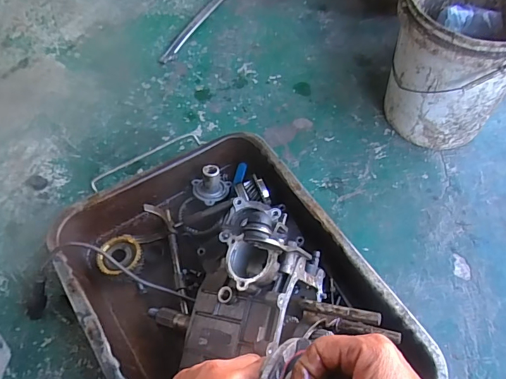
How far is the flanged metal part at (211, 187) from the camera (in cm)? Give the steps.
Edges: (218, 166), (195, 198)
Real size: about 8.1 cm
Size in the image = sqrt((218 - 195)^2 + (198 - 166)^2) = 39 px
Focal length: about 400 px
Distance from the camera = focal length * real size / size in the image = 400 * 8.1 / 39 = 83.1 cm
